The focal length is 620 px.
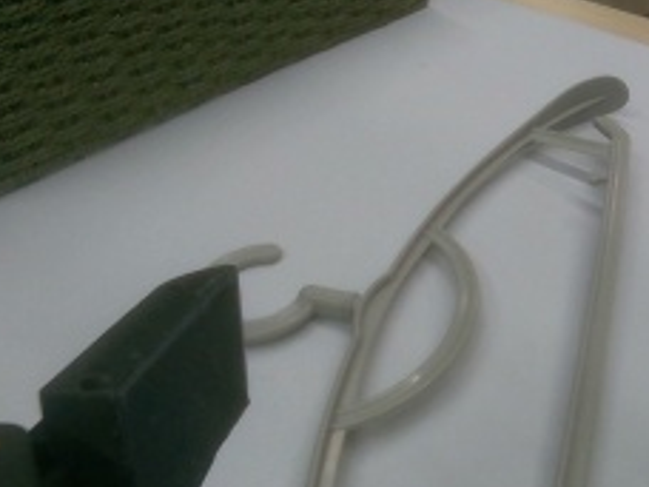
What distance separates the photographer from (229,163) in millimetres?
384

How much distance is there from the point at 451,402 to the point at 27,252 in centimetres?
23.2

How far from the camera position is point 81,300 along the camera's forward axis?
312mm

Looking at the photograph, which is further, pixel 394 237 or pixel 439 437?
pixel 394 237

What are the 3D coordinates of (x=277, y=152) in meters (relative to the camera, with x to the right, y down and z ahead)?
(-0.027, -0.055, 0.387)

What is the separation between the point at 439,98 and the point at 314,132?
9.0cm

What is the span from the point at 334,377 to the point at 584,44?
0.352 metres

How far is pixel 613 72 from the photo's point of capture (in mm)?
422

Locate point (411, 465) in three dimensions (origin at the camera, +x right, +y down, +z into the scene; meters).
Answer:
(0.032, 0.082, 0.226)

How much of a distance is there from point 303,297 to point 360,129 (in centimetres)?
15.2

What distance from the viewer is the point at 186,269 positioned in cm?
32.1

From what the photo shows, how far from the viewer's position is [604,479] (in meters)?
0.210

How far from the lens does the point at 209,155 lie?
0.393m

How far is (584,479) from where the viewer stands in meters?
0.207

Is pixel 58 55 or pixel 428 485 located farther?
pixel 58 55

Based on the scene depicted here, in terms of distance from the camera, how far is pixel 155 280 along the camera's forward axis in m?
0.316

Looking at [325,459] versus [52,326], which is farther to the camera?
[52,326]
